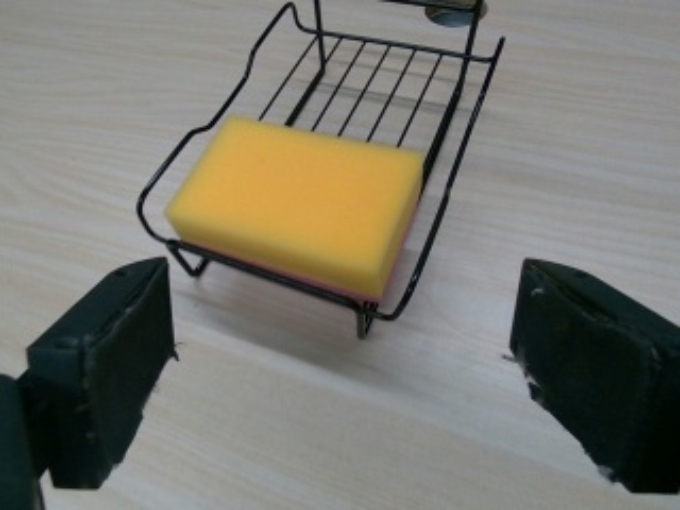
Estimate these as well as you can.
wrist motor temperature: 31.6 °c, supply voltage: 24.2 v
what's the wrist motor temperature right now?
31.6 °c
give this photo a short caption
sponge on a rack between gripper jaws
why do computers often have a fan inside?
the fan moves air over hot parts like the processor so they don't overheat.
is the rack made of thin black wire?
yes, thin black wire
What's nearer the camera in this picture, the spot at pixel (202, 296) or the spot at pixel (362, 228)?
Looks like the spot at pixel (362, 228).
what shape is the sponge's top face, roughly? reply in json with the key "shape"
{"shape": "rectangle"}
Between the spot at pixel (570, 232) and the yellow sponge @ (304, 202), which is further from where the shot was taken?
It would be the spot at pixel (570, 232).
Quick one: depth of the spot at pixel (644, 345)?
I'd estimate 6.7 cm.
